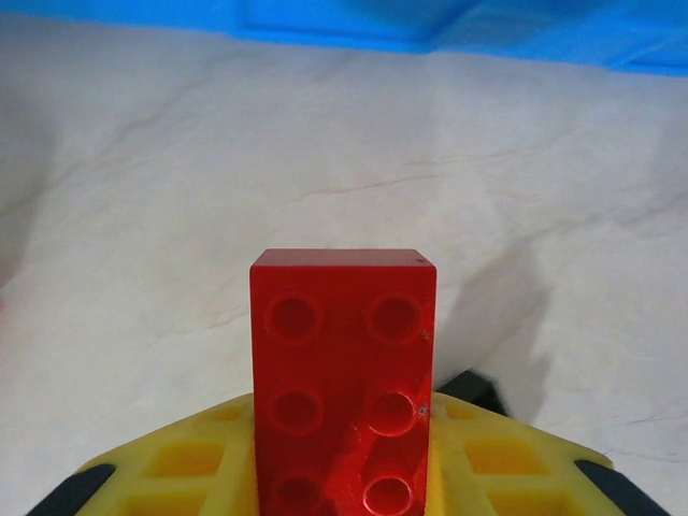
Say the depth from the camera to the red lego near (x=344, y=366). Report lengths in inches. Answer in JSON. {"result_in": 2.8}
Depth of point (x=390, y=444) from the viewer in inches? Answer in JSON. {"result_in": 2.9}
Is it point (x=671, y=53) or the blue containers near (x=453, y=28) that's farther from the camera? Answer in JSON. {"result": "point (x=671, y=53)"}
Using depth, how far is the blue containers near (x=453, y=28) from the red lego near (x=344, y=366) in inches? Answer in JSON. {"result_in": 4.8}
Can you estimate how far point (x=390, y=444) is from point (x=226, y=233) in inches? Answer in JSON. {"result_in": 4.4}
